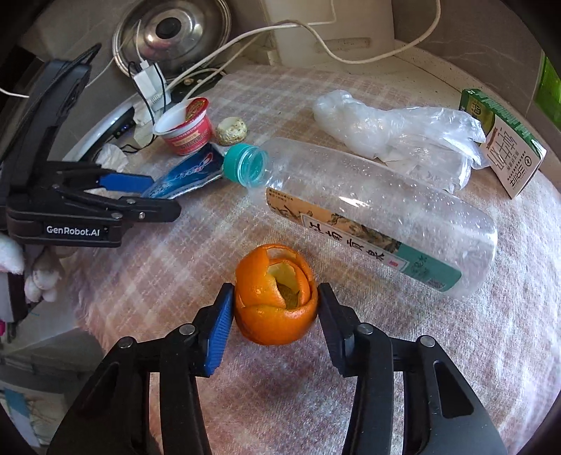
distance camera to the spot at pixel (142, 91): 24.0 centimeters
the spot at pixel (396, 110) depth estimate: 13.0 centimeters
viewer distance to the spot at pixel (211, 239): 16.1 centimeters
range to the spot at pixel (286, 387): 9.8 centimeters
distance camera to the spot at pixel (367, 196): 9.9 centimeters
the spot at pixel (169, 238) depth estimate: 17.1 centimeters
